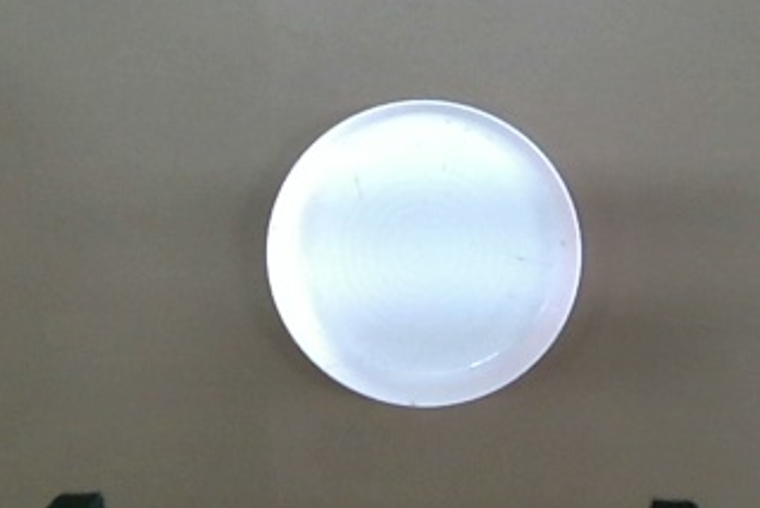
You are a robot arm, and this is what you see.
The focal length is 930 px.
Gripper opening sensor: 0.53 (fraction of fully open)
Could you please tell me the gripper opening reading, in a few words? 0.53 of fully open.
the object located at (427, 256) broader than 80 millimeters
Yes or no? Yes
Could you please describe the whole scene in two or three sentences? A round white plate lies on a plain brownish-grey surface, and nothing appears to be on it apart from a few small marks. Two dark tips, likely the gripper's fingers, are just visible at the bottom edge of the photo.
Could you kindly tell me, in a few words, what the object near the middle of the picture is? A plate.
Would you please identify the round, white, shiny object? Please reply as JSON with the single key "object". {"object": "plate"}
